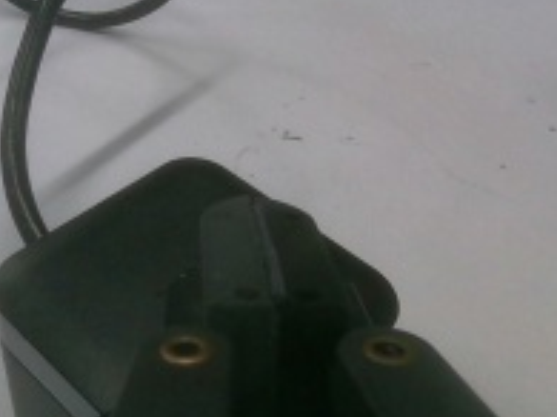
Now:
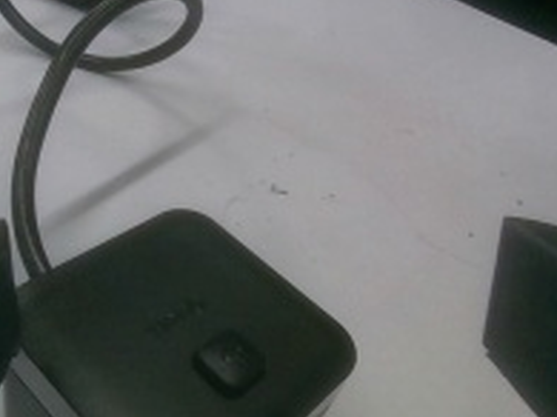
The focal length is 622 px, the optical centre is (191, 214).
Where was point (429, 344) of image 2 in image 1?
[469, 286]
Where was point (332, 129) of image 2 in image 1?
[344, 69]
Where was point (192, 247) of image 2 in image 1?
[201, 196]
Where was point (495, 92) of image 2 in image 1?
[515, 17]
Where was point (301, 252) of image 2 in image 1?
[322, 200]
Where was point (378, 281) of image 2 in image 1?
[408, 224]
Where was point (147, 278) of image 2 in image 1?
[151, 234]
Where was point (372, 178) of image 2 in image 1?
[392, 116]
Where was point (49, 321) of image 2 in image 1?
[43, 290]
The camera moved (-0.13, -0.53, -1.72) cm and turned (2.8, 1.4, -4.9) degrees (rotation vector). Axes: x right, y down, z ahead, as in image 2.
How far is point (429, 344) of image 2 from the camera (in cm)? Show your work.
Match in image 1: (469, 286)
Lens distortion: small
Corrected for the turn = (469, 286) rotated by (-2.8, -1.4, 4.9) degrees = (445, 339)
Disparity in x = 445 - 429 = 16 px
Pixels from centre = 445 - 191 = 254 px
Depth = (focal length * move right - pixels from centre * move ahead) / disparity = (622 * (-0.13) - 254 * (-1.72)) / 16 = (-80.86 - (-436.88)) / 16 = 356.02 / 16 = 22.3 cm
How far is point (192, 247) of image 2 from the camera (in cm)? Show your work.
Match in image 1: (201, 196)
Lens distortion: small
Corrected for the turn = (201, 196) rotated by (-2.8, -1.4, 4.9) degrees = (186, 227)
Disparity in y = 227 - 247 = -20 px
Pixels from centre = 227 - 214 = 13 px
Depth = (focal length * move down - pixels from centre * move ahead) / disparity = (622 * (-0.53) - 13 * (-1.72)) / (-20) = (-329.66 - (-22.36)) / (-20) = -307.3 / (-20) = 15.4 cm
